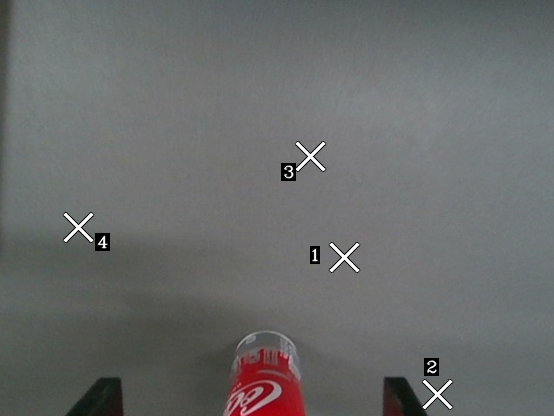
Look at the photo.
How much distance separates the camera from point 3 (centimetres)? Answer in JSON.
{"result_cm": 32.3}
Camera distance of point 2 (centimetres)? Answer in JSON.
{"result_cm": 33.9}
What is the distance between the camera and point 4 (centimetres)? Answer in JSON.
{"result_cm": 32.4}
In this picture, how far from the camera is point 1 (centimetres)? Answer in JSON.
{"result_cm": 32.9}
